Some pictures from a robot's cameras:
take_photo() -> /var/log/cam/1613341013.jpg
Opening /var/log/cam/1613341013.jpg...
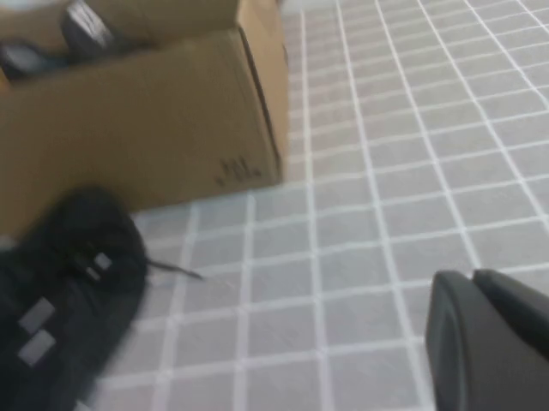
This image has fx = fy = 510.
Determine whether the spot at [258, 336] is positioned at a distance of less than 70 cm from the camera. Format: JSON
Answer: {"result": true}
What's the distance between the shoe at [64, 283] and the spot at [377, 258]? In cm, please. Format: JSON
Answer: {"result_cm": 19.6}
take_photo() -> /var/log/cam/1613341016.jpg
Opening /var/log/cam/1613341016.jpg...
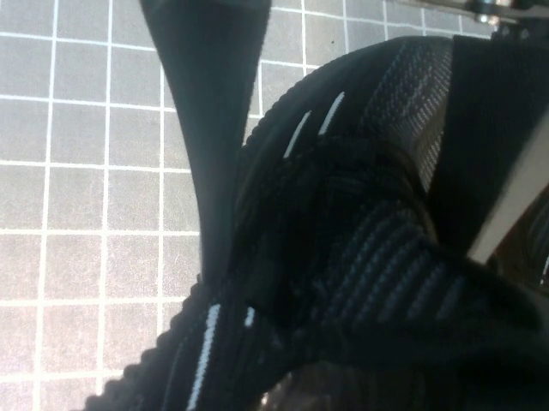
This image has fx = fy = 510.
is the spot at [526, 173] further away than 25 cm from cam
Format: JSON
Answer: {"result": false}
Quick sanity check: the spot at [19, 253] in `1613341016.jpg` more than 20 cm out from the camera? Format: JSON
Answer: {"result": true}
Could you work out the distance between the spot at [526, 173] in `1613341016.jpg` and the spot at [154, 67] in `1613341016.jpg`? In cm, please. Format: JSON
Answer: {"result_cm": 33.6}
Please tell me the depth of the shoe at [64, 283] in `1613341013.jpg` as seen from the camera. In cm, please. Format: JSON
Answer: {"result_cm": 31.9}
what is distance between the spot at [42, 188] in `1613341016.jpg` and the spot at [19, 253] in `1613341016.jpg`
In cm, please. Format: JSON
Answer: {"result_cm": 4.7}
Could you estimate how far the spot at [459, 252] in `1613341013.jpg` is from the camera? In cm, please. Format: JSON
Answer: {"result_cm": 32.1}
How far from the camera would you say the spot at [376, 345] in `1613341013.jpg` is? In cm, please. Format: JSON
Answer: {"result_cm": 28.4}
